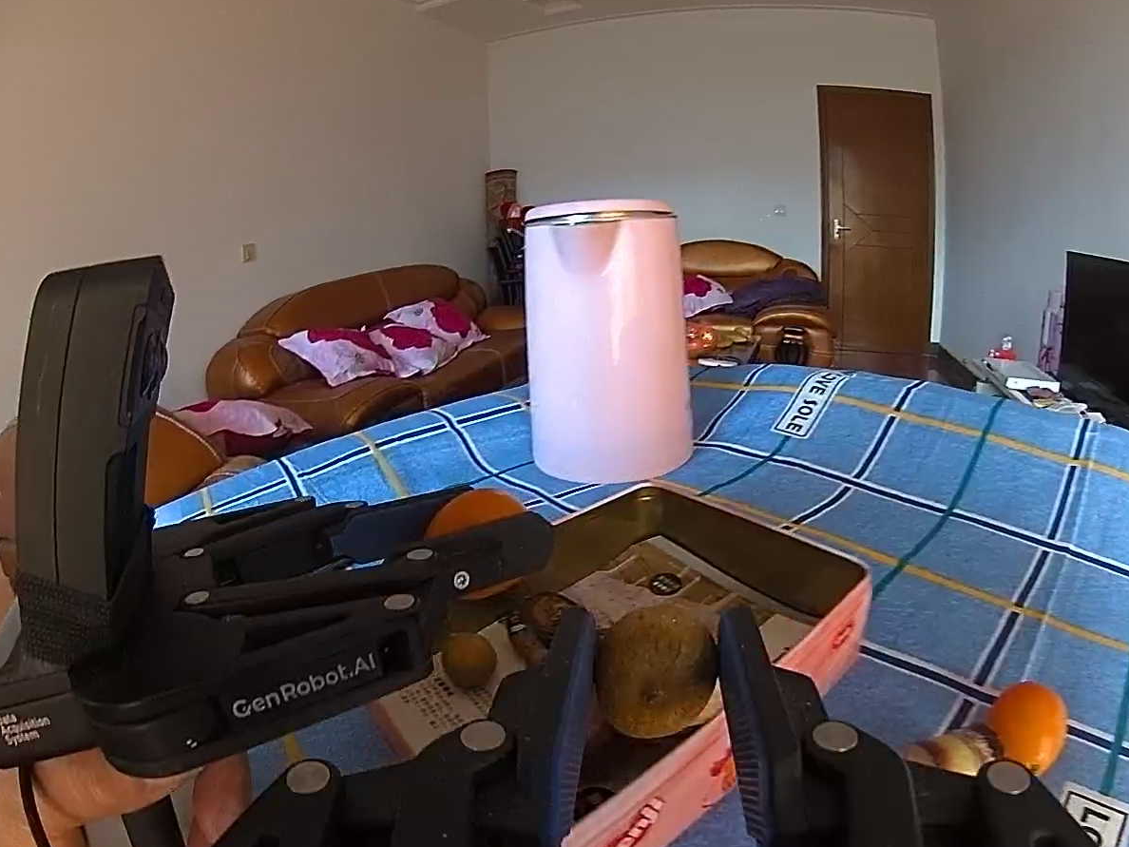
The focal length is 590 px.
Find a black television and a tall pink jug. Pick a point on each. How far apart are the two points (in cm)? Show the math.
Black television: at (1127, 317), depth ≈ 126.5 cm
Tall pink jug: at (609, 391), depth ≈ 43.4 cm
Offset in the image plane ≈ 150.6 cm
Depth offset = 126.5 - 43.4 = 83.1 cm
Total distance = sqrt(offset in the image plane^2 + depth offset^2) = sqrt(150.6^2 + 83.1^2) = 172.0 cm
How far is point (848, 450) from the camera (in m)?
0.446
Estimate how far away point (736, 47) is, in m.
3.473
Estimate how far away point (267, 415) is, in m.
1.312
